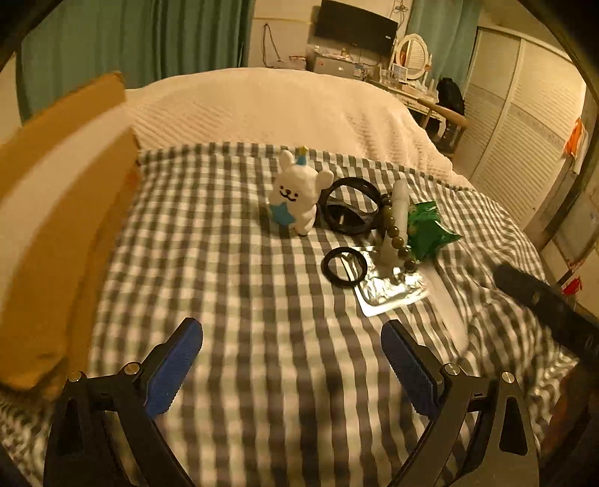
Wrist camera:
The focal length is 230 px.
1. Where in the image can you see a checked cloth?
x=243, y=300
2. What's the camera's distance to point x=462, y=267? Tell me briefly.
The camera sees point x=462, y=267 at a depth of 22.0 centimeters.
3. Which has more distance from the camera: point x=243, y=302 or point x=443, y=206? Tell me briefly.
Between point x=443, y=206 and point x=243, y=302, the more distant from the lens is point x=443, y=206.
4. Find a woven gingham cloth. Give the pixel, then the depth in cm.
x=239, y=270, 18.6 centimeters
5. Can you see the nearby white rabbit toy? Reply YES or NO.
YES
